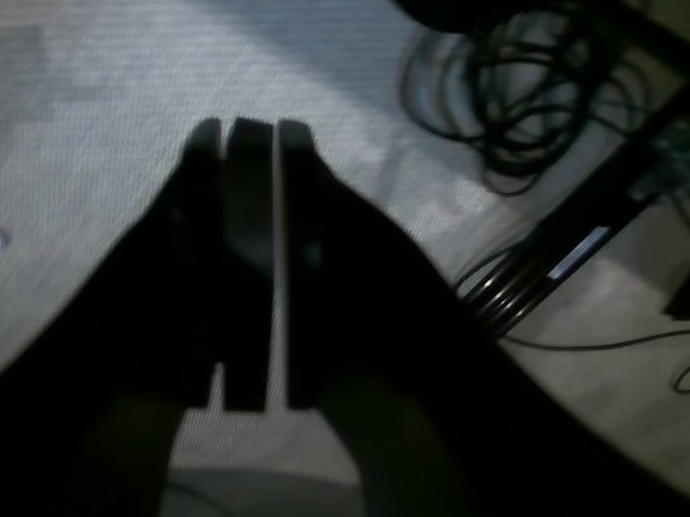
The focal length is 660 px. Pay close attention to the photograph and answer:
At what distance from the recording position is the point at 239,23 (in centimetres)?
39.9

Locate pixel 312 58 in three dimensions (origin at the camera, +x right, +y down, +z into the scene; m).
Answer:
(-0.022, -0.132, 0.426)

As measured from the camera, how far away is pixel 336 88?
0.445 m

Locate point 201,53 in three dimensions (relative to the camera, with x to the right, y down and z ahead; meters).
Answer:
(-0.092, -0.130, 0.404)

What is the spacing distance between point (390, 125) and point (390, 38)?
6.4cm

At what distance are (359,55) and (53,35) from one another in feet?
0.637

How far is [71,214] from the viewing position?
44.9 cm

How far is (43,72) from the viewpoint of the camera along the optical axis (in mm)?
384

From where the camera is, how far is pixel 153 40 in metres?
0.391

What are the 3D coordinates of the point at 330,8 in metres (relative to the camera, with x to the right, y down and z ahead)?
(-0.010, -0.157, 0.409)

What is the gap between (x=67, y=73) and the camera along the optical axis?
1.273 feet

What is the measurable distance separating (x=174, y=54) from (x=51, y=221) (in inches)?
6.02

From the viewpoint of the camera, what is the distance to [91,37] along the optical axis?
0.380m

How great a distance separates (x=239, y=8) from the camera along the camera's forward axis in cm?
39.3

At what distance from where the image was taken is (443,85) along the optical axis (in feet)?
1.526
